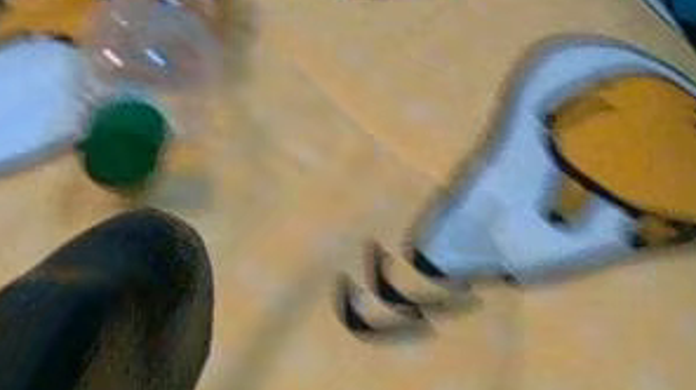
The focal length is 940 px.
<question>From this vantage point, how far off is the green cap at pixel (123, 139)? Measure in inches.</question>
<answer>11.4</answer>
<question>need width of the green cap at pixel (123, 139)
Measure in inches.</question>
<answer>0.9</answer>
